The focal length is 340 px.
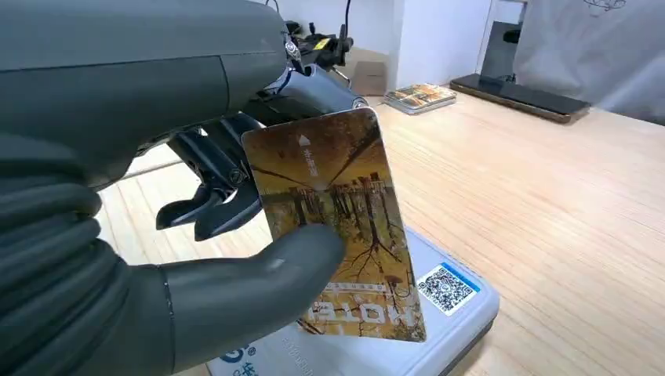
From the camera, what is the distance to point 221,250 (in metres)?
0.226

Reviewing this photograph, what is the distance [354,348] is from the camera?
0.148 meters

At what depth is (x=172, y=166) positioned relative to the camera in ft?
1.034

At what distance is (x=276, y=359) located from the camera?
0.479 feet

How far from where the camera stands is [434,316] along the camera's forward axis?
0.527 ft
